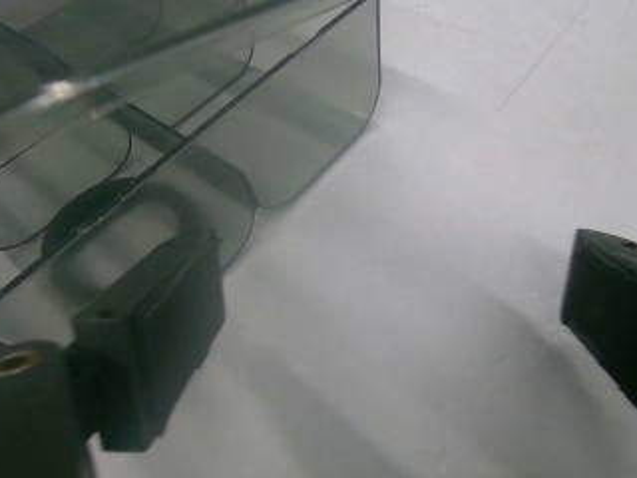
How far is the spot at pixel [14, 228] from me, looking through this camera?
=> roughly 0.147 meters
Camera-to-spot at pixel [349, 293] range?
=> roughly 0.116 meters
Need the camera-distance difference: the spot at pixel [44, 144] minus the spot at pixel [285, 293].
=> roughly 0.050 meters
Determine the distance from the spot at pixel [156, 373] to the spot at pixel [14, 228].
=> roughly 0.112 meters
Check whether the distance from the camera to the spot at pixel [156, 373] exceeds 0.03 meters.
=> yes
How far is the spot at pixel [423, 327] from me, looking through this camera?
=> roughly 0.108 meters
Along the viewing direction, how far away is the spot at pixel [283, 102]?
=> roughly 0.112 meters
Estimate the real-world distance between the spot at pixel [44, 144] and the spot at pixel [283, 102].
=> roughly 0.108 meters
